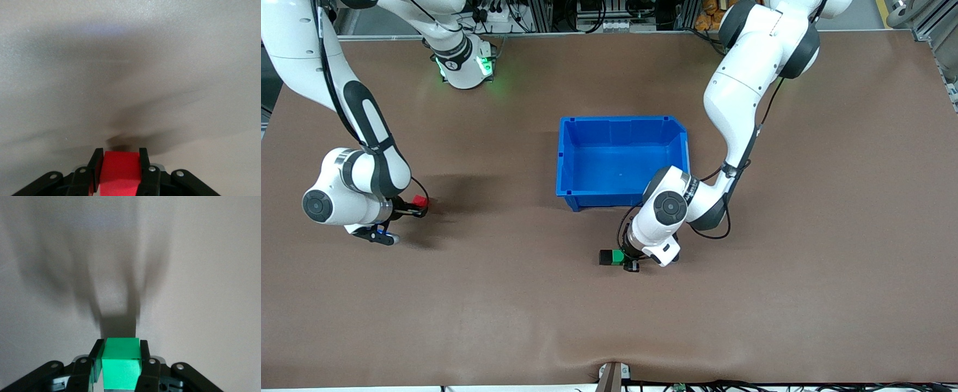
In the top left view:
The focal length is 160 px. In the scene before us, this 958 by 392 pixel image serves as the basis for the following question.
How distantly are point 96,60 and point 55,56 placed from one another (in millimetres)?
33

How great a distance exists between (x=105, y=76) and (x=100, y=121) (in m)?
0.046

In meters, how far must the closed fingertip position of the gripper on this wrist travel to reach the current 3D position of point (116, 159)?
0.021

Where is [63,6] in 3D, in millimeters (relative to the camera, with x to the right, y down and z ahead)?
(-49, -66, 113)

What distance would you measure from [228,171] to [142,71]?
0.165 meters

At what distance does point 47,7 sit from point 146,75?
0.090 meters

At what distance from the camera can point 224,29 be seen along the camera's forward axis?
0.405ft

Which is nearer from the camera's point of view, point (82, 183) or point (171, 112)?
point (82, 183)

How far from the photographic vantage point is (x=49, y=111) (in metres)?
0.147

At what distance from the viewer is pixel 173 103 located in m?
0.149

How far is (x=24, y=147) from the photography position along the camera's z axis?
0.162 meters

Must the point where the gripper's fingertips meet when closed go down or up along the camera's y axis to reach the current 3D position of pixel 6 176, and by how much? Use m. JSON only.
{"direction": "down", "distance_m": 0.028}

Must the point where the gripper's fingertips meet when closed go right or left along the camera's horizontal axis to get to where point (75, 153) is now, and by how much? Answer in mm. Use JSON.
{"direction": "left", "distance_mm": 49}

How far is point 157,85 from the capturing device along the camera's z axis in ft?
0.462

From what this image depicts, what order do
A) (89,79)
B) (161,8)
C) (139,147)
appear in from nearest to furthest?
1. (161,8)
2. (89,79)
3. (139,147)

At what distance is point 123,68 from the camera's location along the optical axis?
0.133 meters

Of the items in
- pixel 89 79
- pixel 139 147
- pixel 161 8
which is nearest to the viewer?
pixel 161 8

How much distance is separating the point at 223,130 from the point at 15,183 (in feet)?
0.792

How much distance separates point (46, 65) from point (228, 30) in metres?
0.150

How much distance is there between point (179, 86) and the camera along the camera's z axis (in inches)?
5.60

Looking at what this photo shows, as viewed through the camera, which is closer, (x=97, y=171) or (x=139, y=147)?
(x=97, y=171)

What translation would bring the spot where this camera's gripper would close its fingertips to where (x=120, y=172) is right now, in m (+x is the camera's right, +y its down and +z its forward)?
(0.002, 0.001, -0.034)

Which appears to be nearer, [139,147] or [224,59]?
[224,59]

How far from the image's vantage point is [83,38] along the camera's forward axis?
122 millimetres

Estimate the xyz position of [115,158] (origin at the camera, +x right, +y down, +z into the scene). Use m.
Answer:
(-0.015, 0.055, 0.144)

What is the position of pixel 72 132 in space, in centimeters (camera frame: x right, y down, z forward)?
(-5.9, 3.4, 15.8)

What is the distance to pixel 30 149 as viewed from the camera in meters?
0.164
